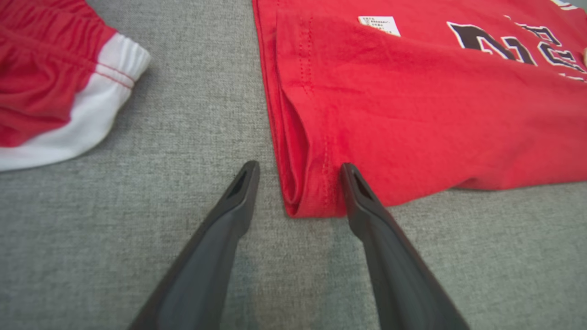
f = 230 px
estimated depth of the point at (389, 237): 6.8 centimeters
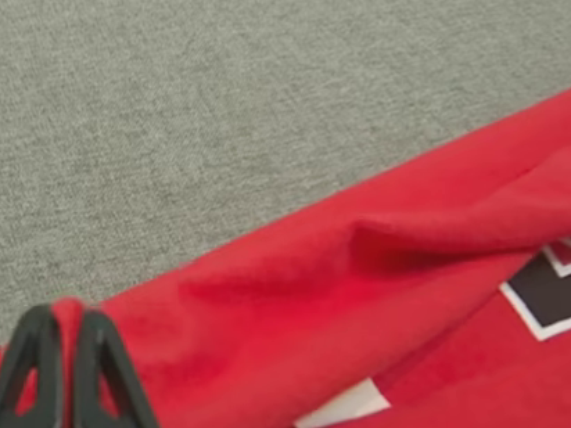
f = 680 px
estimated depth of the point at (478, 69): 25.0 centimeters
